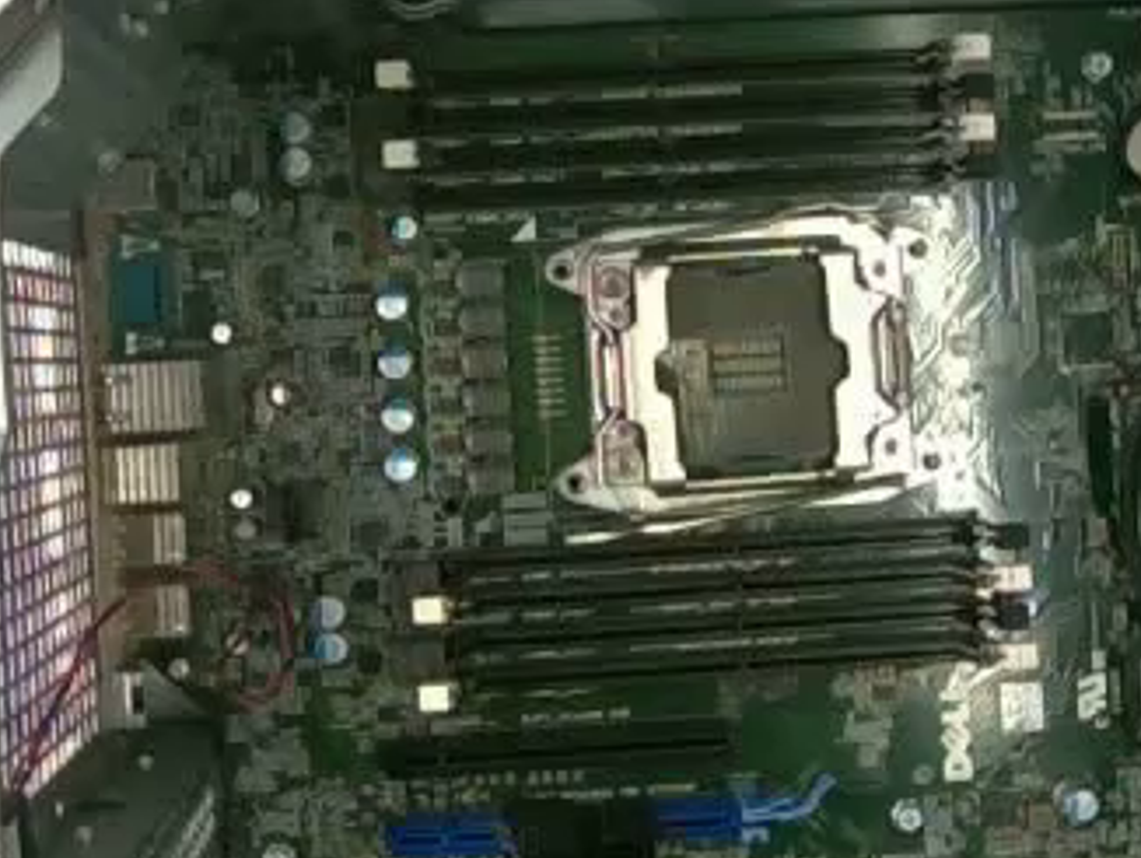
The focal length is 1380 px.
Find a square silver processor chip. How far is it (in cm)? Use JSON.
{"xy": [747, 341], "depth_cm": 36.1}
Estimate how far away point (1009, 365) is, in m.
0.366
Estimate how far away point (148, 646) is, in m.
0.348
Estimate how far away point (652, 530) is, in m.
0.360
